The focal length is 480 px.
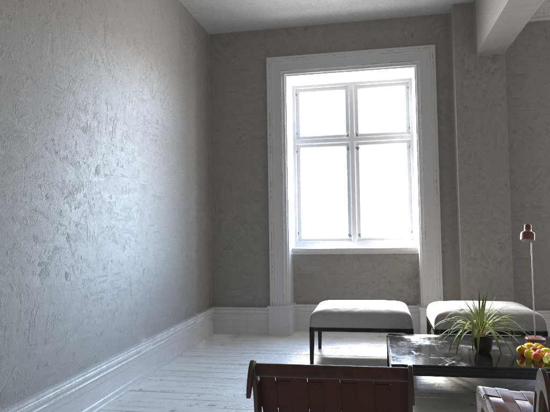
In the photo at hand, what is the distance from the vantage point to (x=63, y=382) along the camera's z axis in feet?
8.73

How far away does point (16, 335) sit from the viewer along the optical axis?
2.37m

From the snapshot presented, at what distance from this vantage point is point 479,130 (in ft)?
15.0

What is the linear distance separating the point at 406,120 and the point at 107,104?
3259 millimetres

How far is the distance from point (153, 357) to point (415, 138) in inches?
130

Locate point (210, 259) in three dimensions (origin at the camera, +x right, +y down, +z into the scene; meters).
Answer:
(-0.92, 0.59, 5.18)

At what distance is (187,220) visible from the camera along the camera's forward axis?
4553mm

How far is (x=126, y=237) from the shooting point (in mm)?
3440

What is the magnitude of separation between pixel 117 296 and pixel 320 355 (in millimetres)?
1851

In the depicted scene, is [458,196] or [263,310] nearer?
[458,196]

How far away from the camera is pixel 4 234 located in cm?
231

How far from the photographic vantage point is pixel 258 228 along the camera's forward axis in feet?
16.8

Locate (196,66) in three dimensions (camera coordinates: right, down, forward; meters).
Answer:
(-1.02, -1.44, 4.91)

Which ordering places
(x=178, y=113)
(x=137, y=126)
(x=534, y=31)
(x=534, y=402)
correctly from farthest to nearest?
(x=534, y=31)
(x=178, y=113)
(x=137, y=126)
(x=534, y=402)

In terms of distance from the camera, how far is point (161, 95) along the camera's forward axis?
4.07 metres

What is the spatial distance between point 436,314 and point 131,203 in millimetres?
2495

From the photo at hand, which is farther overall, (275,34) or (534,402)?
(275,34)

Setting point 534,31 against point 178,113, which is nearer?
point 178,113

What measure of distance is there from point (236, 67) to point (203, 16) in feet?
2.06

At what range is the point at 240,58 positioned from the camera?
17.1 ft

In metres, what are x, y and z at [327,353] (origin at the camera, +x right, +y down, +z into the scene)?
(0.28, 1.32, 4.24)

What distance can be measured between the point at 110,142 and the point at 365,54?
287cm

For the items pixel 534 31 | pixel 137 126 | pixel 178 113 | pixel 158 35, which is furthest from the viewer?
pixel 534 31
